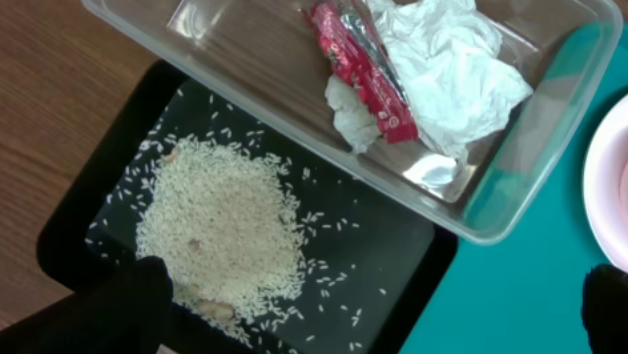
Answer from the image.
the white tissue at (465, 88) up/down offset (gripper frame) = Down: 2.0 inches.
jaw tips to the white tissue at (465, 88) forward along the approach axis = 10.1 inches.
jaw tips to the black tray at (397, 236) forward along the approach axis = 8.5 inches.
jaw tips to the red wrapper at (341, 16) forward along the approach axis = 10.1 inches.
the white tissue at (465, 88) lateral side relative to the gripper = Right.
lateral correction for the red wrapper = Left.
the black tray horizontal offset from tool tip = Right: 0.6 inches.
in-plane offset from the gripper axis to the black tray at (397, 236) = Right: 0.6 inches, then down: 6.6 inches.
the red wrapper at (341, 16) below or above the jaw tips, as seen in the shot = Above.
